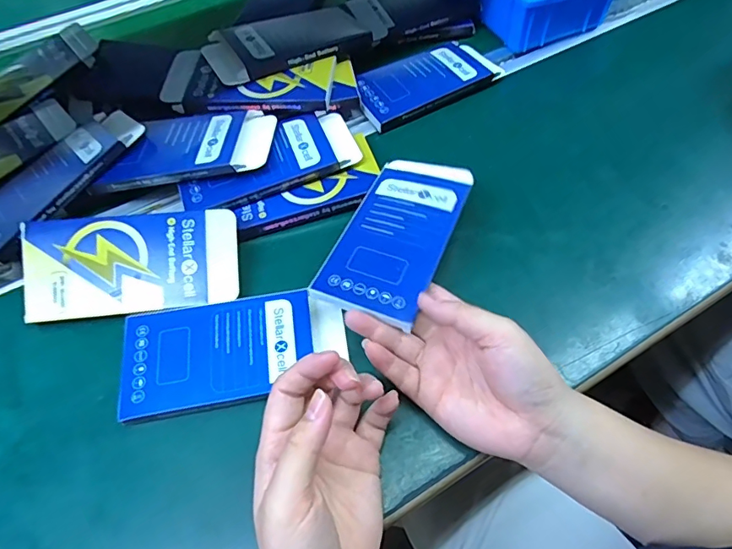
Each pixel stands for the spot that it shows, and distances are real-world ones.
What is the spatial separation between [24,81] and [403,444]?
509 millimetres

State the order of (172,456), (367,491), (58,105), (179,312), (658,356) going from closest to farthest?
(367,491), (172,456), (179,312), (58,105), (658,356)

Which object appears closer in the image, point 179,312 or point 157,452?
point 157,452

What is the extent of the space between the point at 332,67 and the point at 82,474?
1.299 ft

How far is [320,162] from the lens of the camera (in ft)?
1.373

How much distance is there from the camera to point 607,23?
1.827ft

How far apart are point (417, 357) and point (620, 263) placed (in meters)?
0.199

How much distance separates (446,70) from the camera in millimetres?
496

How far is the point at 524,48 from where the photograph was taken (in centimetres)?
51.6

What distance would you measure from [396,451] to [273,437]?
0.092 meters

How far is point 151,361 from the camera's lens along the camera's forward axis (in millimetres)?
350

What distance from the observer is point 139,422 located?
33.4cm

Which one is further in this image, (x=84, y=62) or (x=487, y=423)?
(x=84, y=62)

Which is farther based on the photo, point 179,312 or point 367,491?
point 179,312

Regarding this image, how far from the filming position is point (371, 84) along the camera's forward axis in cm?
49.2

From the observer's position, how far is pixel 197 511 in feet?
1.015

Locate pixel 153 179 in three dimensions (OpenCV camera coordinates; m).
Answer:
(-0.179, -0.081, 0.421)

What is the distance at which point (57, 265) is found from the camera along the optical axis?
379 millimetres

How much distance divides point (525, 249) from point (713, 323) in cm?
35.4

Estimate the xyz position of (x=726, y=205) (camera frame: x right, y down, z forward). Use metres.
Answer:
(0.312, -0.060, 0.403)

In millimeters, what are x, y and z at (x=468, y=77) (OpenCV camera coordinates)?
(105, -201, 489)

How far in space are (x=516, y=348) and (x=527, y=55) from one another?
387mm

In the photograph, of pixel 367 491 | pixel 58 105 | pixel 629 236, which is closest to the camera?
pixel 367 491
